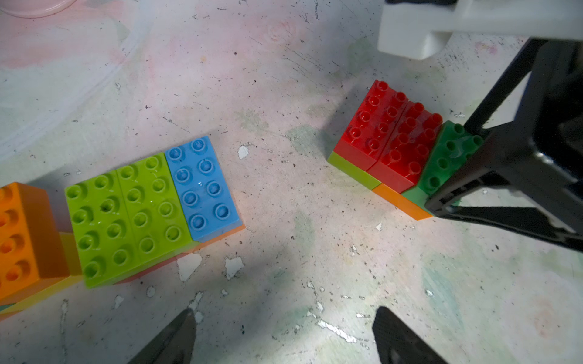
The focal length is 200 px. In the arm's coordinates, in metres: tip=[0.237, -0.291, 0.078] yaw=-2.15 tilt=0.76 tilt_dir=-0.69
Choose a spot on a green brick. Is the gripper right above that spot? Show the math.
Green brick: at (337, 161)
Spot straight below the gripper: (276, 289)
Error right in the image ≈ 0.052 m
Error up in the image ≈ 0.098 m
Image right, in the arm's axes = (cos(yaw), sin(yaw)) = (cos(-2.15), sin(-2.15)) = (-0.547, -0.837)
Image up, in the arm's axes = (-sin(yaw), cos(yaw)) = (0.837, -0.547)
Move = error right * image right + error up * image up = 0.052 * (-0.547, -0.837) + 0.098 * (0.837, -0.547) = (0.054, -0.097) m
Target = tip + move = (0.237, -0.291) + (0.054, -0.097) = (0.291, -0.388) m
Length of the move = sqrt(0.054^2 + (-0.097)^2) = 0.111 m
Lined up (within 0.02 m)? 0.111 >= 0.02, so no
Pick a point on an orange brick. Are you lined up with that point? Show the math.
Orange brick: at (383, 190)
Spot straight below the gripper: (276, 289)
Error right in the image ≈ 0.090 m
Error up in the image ≈ 0.073 m
Image right, in the arm's axes = (cos(yaw), sin(yaw)) = (cos(-2.15), sin(-2.15)) = (-0.547, -0.837)
Image up, in the arm's axes = (-sin(yaw), cos(yaw)) = (0.837, -0.547)
Move = error right * image right + error up * image up = 0.090 * (-0.547, -0.837) + 0.073 * (0.837, -0.547) = (0.012, -0.115) m
Target = tip + move = (0.237, -0.291) + (0.012, -0.115) = (0.249, -0.406) m
Length of the move = sqrt(0.012^2 + (-0.115)^2) = 0.116 m
Lined up (within 0.02 m)? 0.116 >= 0.02, so no
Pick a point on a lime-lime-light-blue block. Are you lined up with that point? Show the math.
Lime-lime-light-blue block: at (211, 215)
Spot straight below the gripper: (276, 289)
Error right in the image ≈ -0.044 m
Error up in the image ≈ 0.048 m
Image right, in the arm's axes = (cos(yaw), sin(yaw)) = (cos(-2.15), sin(-2.15)) = (-0.547, -0.837)
Image up, in the arm's axes = (-sin(yaw), cos(yaw)) = (0.837, -0.547)
Move = error right * image right + error up * image up = -0.044 * (-0.547, -0.837) + 0.048 * (0.837, -0.547) = (0.064, 0.011) m
Target = tip + move = (0.237, -0.291) + (0.064, 0.011) = (0.301, -0.280) m
Length of the move = sqrt(0.064^2 + 0.011^2) = 0.065 m
Lined up (within 0.02 m)? 0.065 >= 0.02, so no
